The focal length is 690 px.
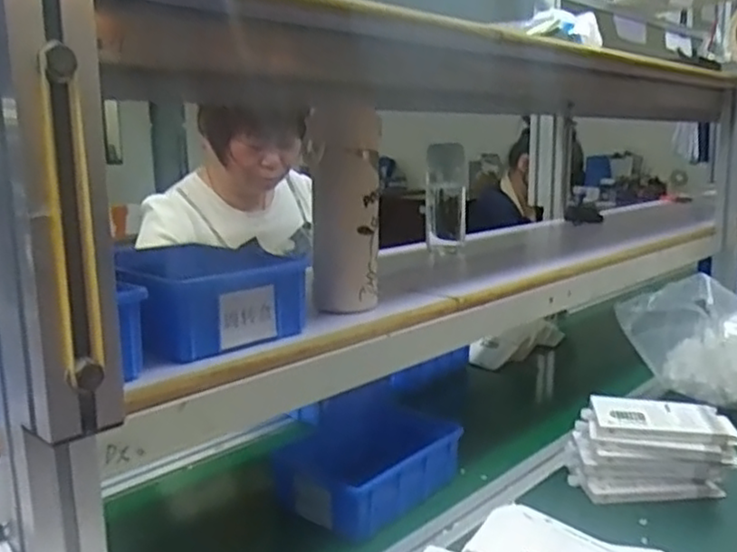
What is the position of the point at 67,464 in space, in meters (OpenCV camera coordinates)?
(-0.167, 0.105, 0.382)

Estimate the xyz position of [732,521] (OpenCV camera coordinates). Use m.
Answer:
(0.534, 0.361, 1.013)

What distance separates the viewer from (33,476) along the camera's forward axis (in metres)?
0.378

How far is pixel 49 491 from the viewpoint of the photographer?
380 millimetres

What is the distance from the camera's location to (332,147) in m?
0.618

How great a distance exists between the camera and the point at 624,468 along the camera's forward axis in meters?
0.735

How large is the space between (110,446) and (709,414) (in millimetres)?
634

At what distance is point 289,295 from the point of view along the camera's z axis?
56.5 centimetres

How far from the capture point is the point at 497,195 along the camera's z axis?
2054 millimetres

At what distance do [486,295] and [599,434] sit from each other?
197mm

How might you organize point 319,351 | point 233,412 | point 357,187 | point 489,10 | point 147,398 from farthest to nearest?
point 489,10, point 357,187, point 319,351, point 233,412, point 147,398

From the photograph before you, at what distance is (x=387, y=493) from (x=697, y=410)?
1.194ft

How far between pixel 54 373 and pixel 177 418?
0.152 meters

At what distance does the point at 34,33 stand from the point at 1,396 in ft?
0.651

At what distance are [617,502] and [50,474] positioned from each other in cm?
57.9

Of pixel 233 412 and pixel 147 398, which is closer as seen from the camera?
pixel 147 398

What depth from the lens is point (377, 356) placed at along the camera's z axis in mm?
604

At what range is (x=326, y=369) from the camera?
1.868 ft

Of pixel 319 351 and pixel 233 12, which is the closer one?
pixel 233 12

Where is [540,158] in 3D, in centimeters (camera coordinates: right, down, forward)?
(35.8, -24.3, 143.0)

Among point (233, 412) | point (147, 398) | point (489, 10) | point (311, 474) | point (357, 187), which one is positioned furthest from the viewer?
point (489, 10)

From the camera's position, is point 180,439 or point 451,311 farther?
point 451,311

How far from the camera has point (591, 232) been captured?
4.369ft
